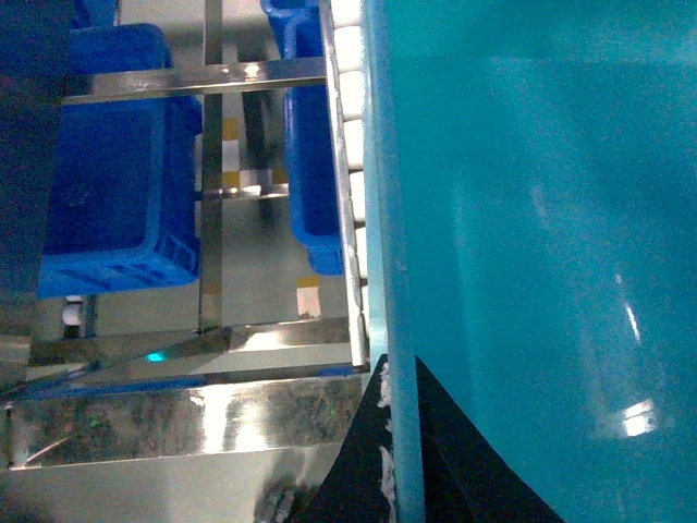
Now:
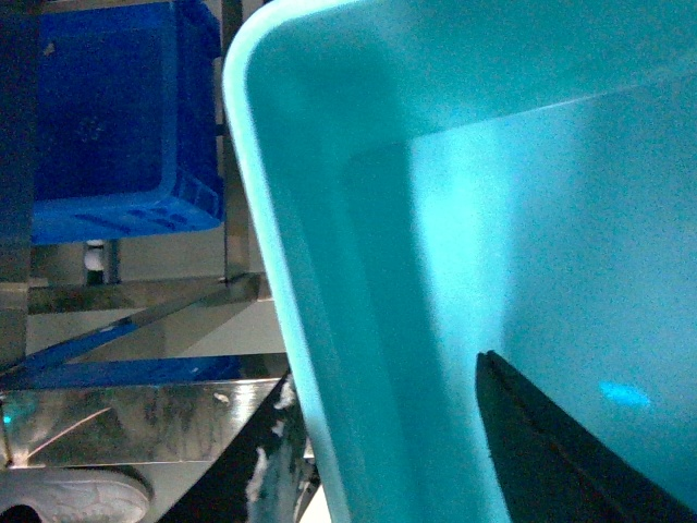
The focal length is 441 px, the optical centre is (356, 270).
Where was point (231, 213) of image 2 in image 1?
[206, 271]
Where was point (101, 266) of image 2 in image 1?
[79, 321]
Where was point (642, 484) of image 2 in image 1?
on the gripper
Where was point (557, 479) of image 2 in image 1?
on the gripper
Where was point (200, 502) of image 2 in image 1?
on the gripper
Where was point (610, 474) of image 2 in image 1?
on the gripper
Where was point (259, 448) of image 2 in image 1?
on the gripper
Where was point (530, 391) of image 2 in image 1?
on the gripper
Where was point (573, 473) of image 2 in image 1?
on the gripper
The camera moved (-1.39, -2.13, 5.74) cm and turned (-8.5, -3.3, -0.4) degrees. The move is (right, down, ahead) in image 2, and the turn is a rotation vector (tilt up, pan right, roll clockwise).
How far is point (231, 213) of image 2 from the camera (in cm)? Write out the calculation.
Match in image 1: (206, 271)
Lens distortion: small
With the camera's turn undone = (206, 271) rotated by (8.5, 3.3, 0.4) degrees = (233, 205)
Shift in y = 205 - 213 = -8 px, too small to triangulate
Estimated depth: about 57.5 cm
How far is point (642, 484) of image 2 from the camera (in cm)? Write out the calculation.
Match in image 1: it moves with the camera, so can't triangulate
Estimated depth: about 6.4 cm
